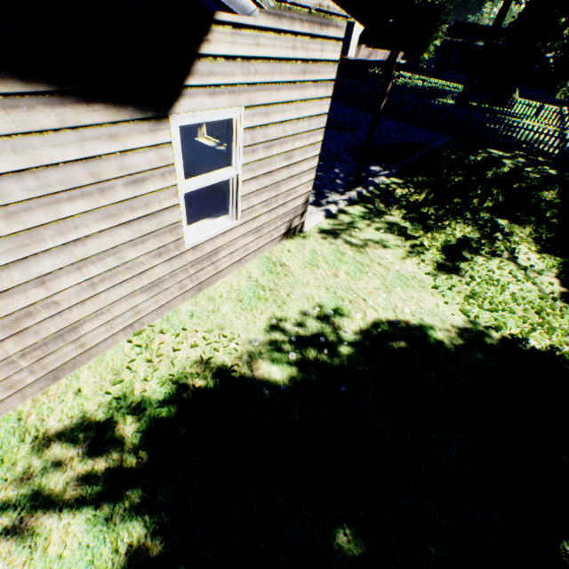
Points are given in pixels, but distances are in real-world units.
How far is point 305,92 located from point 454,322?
4420 millimetres

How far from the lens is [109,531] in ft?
8.04

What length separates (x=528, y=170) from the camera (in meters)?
12.6

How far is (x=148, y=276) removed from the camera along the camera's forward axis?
140 inches

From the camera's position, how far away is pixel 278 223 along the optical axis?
17.9ft

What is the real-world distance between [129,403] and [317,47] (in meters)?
5.15

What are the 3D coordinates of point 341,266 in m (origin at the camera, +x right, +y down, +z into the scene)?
(1.14, -0.36, 5.64)

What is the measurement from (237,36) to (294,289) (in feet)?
11.2

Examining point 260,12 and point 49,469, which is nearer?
point 49,469

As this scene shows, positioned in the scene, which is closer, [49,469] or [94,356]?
[49,469]

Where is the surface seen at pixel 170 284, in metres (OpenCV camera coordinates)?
(-1.59, 0.01, 3.95)

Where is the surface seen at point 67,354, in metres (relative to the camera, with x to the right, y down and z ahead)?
(-2.44, 0.78, 3.20)

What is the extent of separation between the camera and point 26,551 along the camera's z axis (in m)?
2.30

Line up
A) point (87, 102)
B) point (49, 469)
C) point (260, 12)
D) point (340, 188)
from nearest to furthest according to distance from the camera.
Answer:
1. point (87, 102)
2. point (49, 469)
3. point (260, 12)
4. point (340, 188)

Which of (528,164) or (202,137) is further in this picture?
(528,164)

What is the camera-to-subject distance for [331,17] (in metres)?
3.79

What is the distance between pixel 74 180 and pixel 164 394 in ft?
7.87

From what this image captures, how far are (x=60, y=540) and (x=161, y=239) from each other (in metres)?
2.90

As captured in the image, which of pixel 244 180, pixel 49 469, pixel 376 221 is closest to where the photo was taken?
pixel 49 469

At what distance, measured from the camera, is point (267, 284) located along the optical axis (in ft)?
16.3

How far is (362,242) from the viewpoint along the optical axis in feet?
21.0

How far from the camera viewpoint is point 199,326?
412 centimetres

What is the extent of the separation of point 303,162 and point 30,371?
15.7ft
